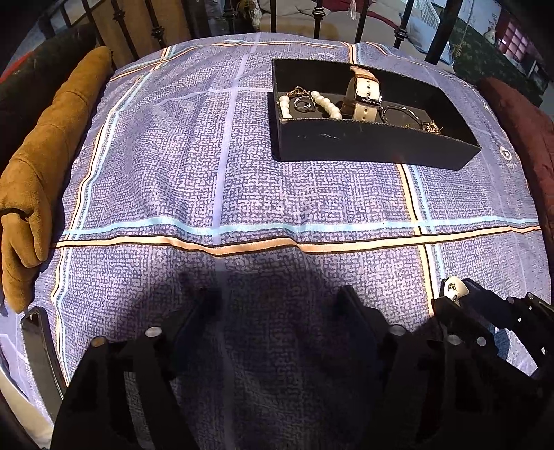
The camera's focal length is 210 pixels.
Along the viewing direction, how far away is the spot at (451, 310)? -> 9.5 cm
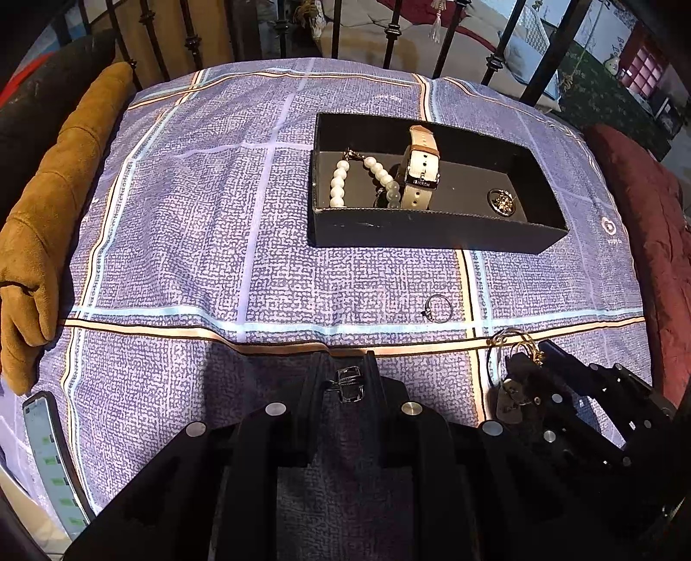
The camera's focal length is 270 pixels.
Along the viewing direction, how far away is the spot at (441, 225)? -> 15.4 cm
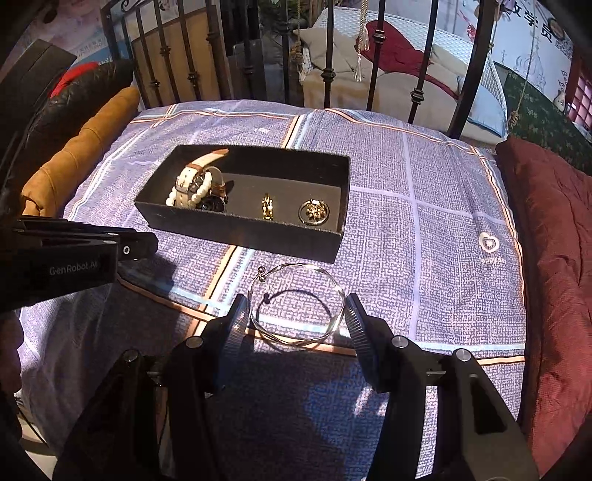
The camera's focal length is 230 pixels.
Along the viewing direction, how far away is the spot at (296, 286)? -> 17.8 cm
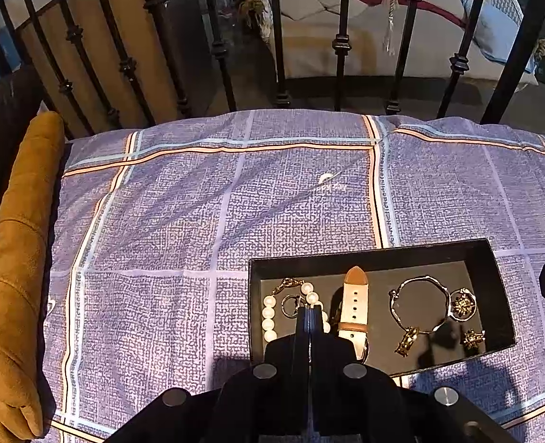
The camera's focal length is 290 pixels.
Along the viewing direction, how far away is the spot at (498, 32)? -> 70.8 cm
